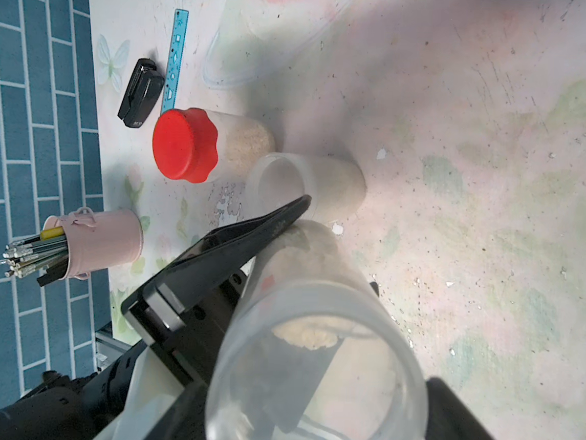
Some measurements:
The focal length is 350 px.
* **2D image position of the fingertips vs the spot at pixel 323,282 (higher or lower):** Lower.
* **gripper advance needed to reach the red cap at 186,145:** 255 mm.
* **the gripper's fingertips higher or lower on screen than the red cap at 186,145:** Lower.
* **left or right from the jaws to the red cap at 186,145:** Left.
